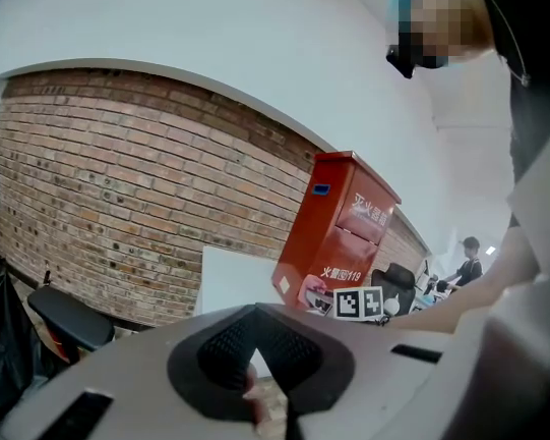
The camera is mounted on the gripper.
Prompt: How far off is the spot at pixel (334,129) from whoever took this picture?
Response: About 0.707 m.

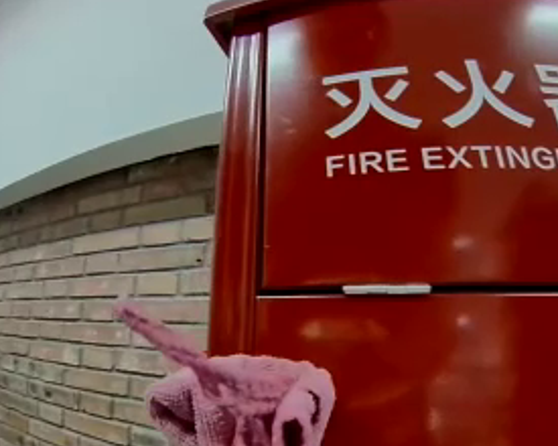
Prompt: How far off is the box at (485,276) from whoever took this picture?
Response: About 0.118 m.

